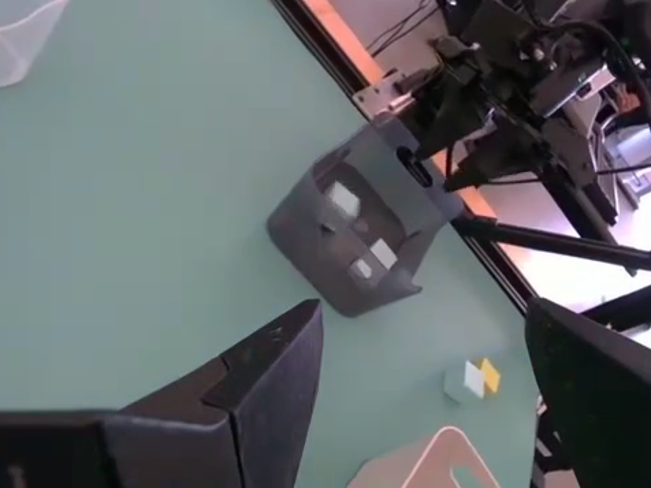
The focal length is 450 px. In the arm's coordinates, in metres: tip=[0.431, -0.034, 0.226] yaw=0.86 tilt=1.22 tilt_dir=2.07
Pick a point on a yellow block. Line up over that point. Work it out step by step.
Yellow block: at (490, 372)
Where the gripper would land: (106, 487)
Error right in the image ≈ 0.341 m
Error up in the image ≈ 0.170 m
Image right, in the arm's axes = (cos(yaw), sin(yaw)) = (cos(0.86), sin(0.86)) = (0.652, 0.758)
Image up, in the arm's axes = (-sin(yaw), cos(yaw)) = (-0.758, 0.652)
Move = error right × image right + error up × image up = 0.341 × (0.652, 0.758) + 0.170 × (-0.758, 0.652) = (0.093, 0.369) m
New position = tip + move = (0.431, -0.034) + (0.093, 0.369) = (0.524, 0.335) m
Distance to move = √(0.093² + 0.369²) = 0.381 m
Lined up already (within 0.02 m)? 0.381 ≥ 0.02, so no
